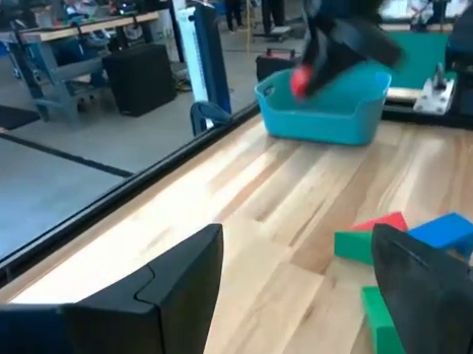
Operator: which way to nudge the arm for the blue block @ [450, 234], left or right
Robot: right
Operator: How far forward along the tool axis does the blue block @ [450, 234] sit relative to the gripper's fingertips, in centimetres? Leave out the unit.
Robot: 16.0
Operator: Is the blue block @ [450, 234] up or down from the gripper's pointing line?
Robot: down
